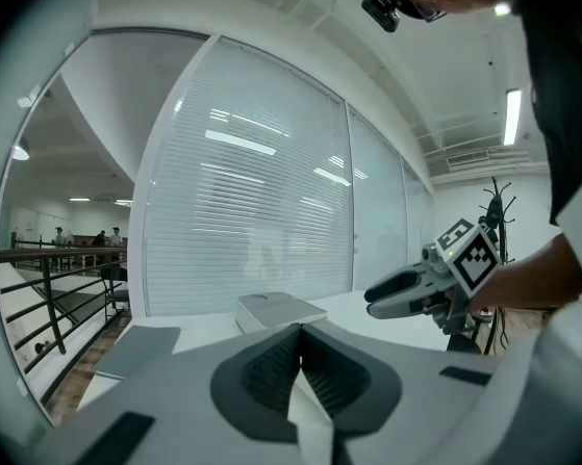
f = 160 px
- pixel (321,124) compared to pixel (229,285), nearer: pixel (229,285)
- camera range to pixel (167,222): 46.7 cm
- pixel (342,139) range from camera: 102.0 cm
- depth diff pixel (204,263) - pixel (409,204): -114.2 cm
